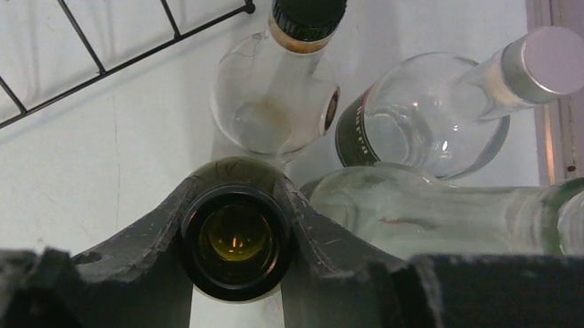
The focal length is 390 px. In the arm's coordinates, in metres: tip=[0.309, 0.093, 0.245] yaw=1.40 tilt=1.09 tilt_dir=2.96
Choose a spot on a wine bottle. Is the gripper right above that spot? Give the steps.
Wine bottle: pixel (235, 240)
Going straight down, the gripper lands at: (235, 186)
Error right in the picture ~ 0.000 m
Error up in the picture ~ -0.019 m
Picture right, in the arm's axes = (cos(yaw), sin(yaw)) = (cos(1.40), sin(1.40)) = (0.170, 0.985)
Picture up, in the arm's axes = (-sin(yaw), cos(yaw)) = (-0.985, 0.170)
Move = error right * picture right + error up * picture up = 0.000 * (0.170, 0.985) + (-0.019) * (-0.985, 0.170) = (0.019, -0.003) m
New position = tip + move = (0.309, 0.093) + (0.019, -0.003) = (0.328, 0.090) m
Distance to move = sqrt(0.019**2 + (-0.003)**2) = 0.019 m
Lined up (within 0.02 m)? 0.019 < 0.02, so yes
